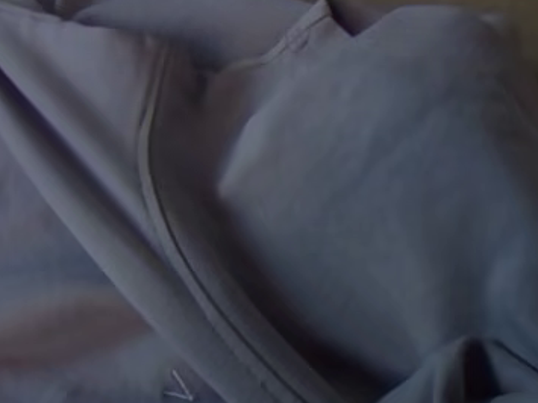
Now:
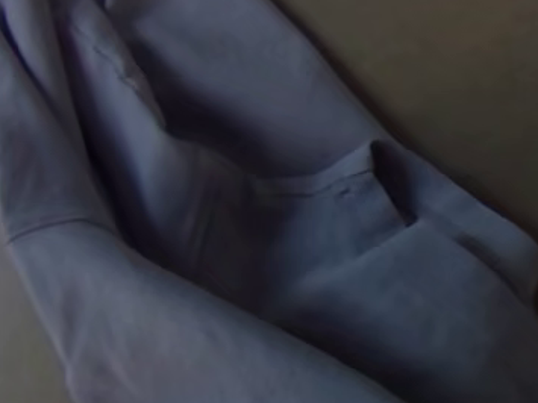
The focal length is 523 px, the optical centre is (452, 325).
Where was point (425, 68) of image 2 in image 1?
out of view
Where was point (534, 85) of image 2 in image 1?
out of view
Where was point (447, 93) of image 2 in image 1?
out of view
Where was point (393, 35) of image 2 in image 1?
out of view
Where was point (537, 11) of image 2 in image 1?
out of view
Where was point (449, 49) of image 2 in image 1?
out of view
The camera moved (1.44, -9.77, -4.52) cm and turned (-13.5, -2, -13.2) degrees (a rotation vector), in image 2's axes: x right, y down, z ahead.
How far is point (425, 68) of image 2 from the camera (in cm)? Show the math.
Match in image 1: out of view, so can't triangulate
Depth ≈ 19.0 cm
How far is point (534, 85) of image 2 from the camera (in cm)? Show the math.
Match in image 1: out of view, so can't triangulate
Depth ≈ 18.8 cm
